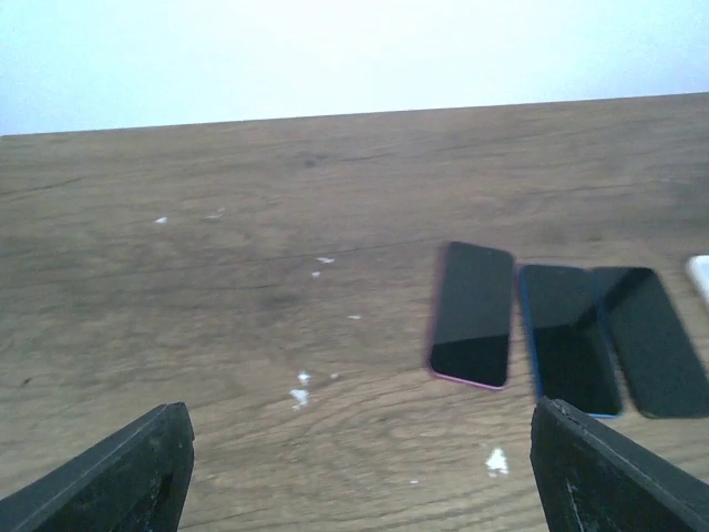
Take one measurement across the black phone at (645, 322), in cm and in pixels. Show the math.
Physical span ~ 14.9 cm
Edges: (625, 267), (680, 417)
Span in the image = sqrt((680 - 625)**2 + (417 - 267)**2) = 160 px
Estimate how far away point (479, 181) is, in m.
0.513
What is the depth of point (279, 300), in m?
0.412
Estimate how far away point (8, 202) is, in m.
0.472
